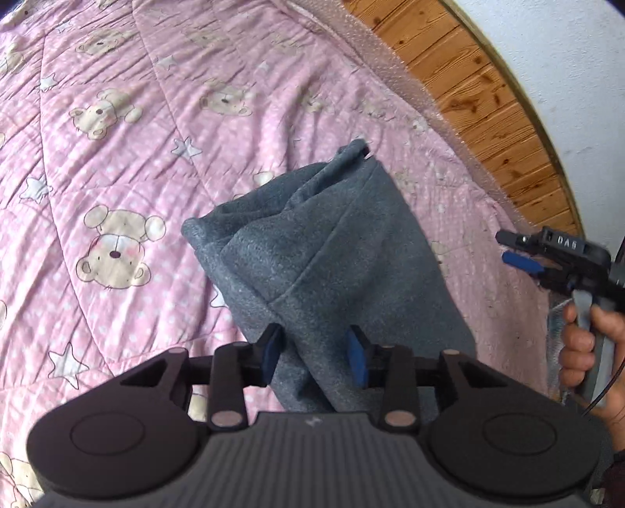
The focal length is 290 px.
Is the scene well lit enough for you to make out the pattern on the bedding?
Yes, it's clearly lit

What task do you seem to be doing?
Handling or folding a grey cloth

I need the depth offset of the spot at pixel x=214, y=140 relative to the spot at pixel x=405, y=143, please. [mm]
-211 mm.

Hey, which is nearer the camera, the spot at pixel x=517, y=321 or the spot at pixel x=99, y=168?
Pretty sure it's the spot at pixel x=99, y=168.

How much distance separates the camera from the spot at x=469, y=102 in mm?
Its depth is about 438 mm.

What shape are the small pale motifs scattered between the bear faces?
Five-pointed stars

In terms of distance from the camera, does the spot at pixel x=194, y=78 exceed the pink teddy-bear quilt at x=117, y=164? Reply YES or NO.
YES

